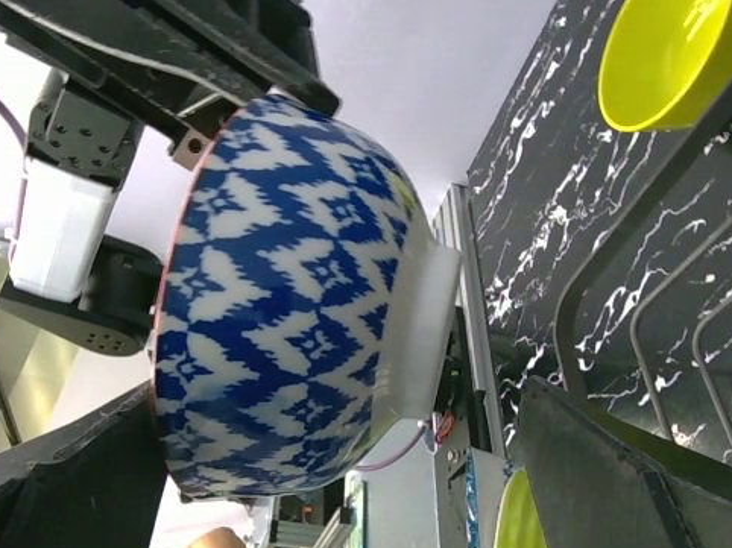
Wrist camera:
Which of the blue-and-white patterned bowl @ (309, 283) and the yellow bowl @ (703, 5) is at the greater distance from the camera? Answer in a sentence. -> That's the yellow bowl.
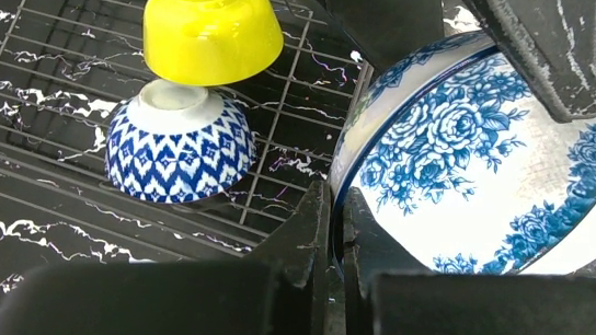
Which of the blue floral bowl @ (459, 163) and the yellow bowl @ (214, 33) is at the greater distance from the camera? Answer in a sentence. -> That's the yellow bowl.
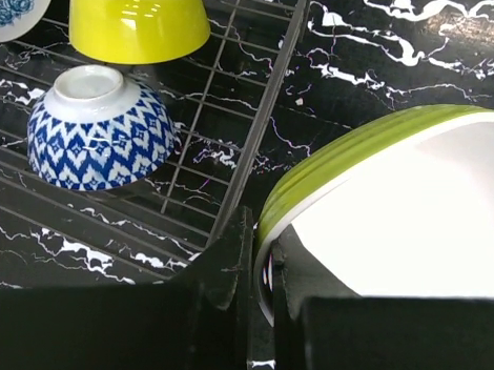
Which of the yellow bowl @ (136, 5) and the dish rack @ (155, 223) is at the greater distance from the camera? Answer in a sentence. -> That's the dish rack.
